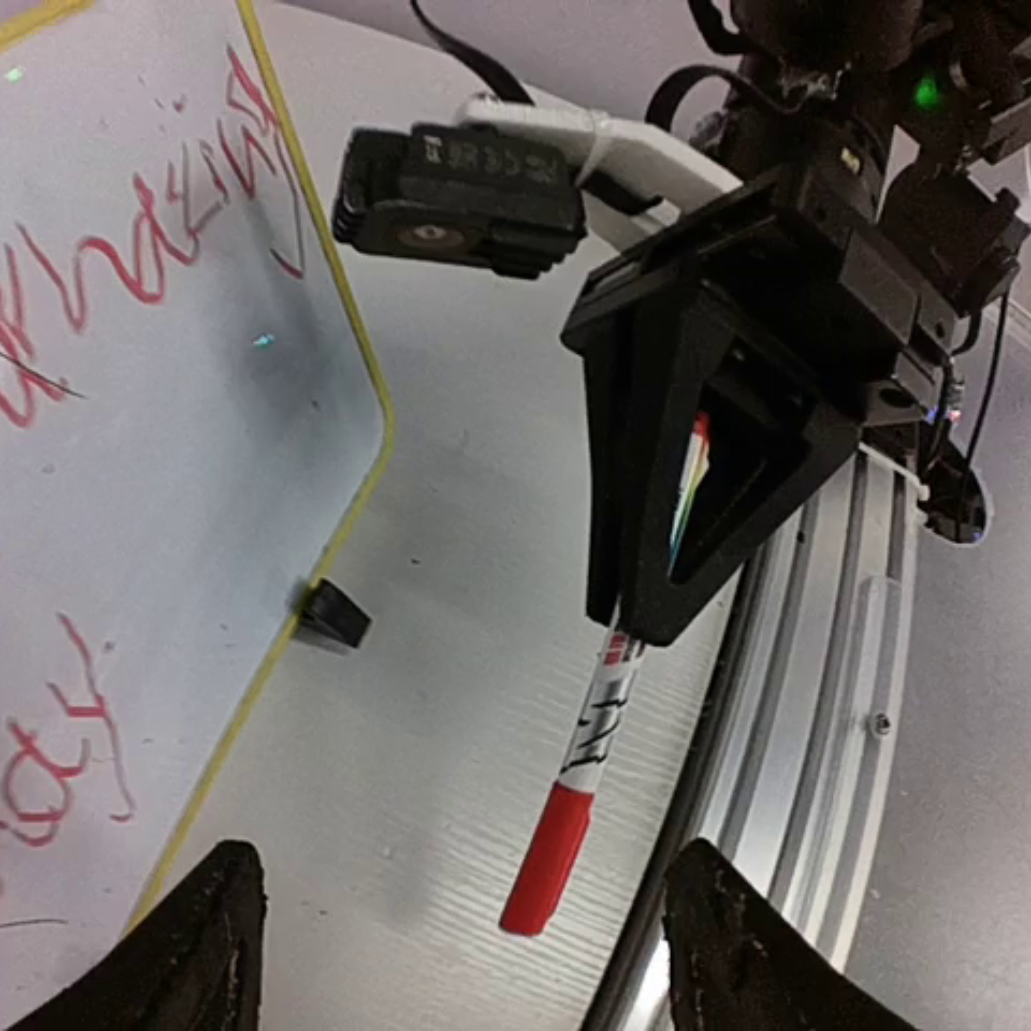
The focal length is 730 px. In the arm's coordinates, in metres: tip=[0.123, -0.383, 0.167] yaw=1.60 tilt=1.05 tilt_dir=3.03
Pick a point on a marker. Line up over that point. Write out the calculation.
Marker: at (563, 821)
Going straight down, the gripper lands at: (362, 905)
Error right in the image ≈ 0.038 m
Error up in the image ≈ 0.018 m
Image right, in the arm's axes = (cos(yaw), sin(yaw)) = (cos(1.60), sin(1.60)) = (-0.029, 1.000)
Image up, in the arm's axes = (-sin(yaw), cos(yaw)) = (-1.000, -0.029)
Move = error right * image right + error up * image up = 0.038 * (-0.029, 1.000) + 0.018 * (-1.000, -0.029) = (-0.019, 0.037) m
Target = tip + move = (0.123, -0.383) + (-0.019, 0.037) = (0.104, -0.346) m
Length of the move = sqrt((-0.019)^2 + 0.037^2) = 0.042 m
Already lined up (within 0.02 m)? 0.042 >= 0.02, so no
